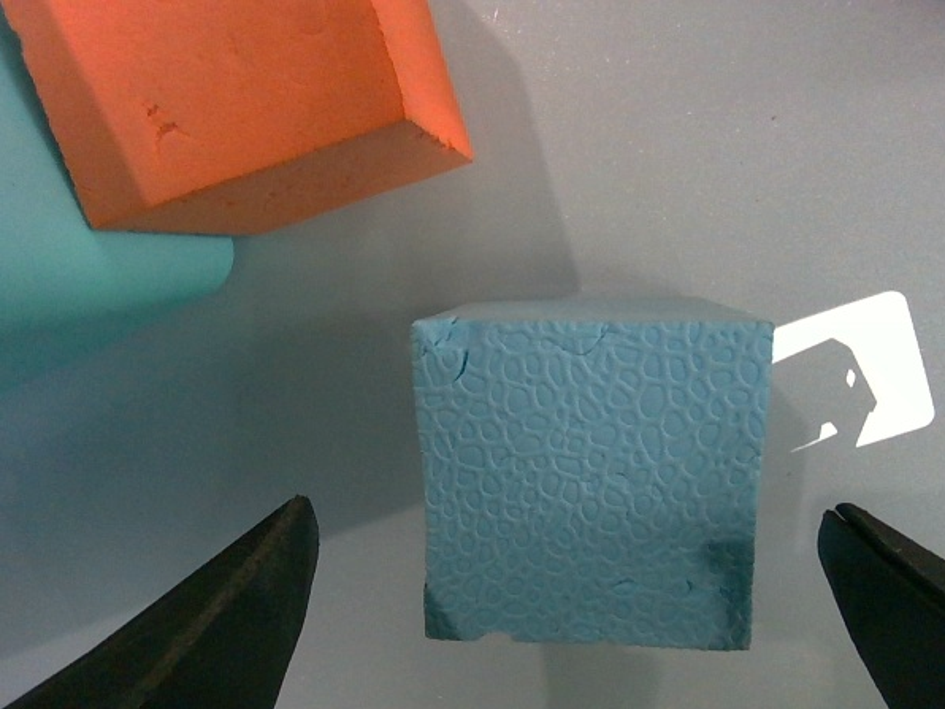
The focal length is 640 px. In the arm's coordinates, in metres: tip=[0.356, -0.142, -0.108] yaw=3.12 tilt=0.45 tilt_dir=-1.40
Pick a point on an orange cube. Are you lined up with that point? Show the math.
Orange cube: at (237, 97)
Where the gripper would land: (561, 513)
Gap right in the image ~ -0.055 m
Gap up in the image ~ 0.069 m
Image right, in the arm's axes = (cos(yaw), sin(yaw)) = (cos(3.12), sin(3.12)) = (-1.000, 0.022)
Image up, in the arm's axes = (-sin(yaw), cos(yaw)) = (-0.022, -1.000)
Move = gap right * image right + gap up * image up = -0.055 * (-1.000, 0.022) + 0.069 * (-0.022, -1.000) = (0.053, -0.070) m
New position = tip + move = (0.356, -0.142) + (0.053, -0.070) = (0.409, -0.212) m
Distance to move = sqrt(0.053**2 + (-0.070)**2) = 0.088 m
Lined up (within 0.02 m)? 0.088 >= 0.02, so no
